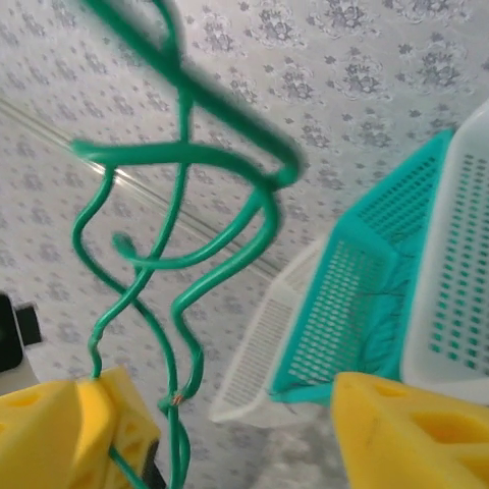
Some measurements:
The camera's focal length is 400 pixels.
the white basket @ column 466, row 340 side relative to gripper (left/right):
right
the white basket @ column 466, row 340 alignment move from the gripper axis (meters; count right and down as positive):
[0.215, 0.135]
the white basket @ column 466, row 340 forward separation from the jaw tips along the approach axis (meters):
0.186
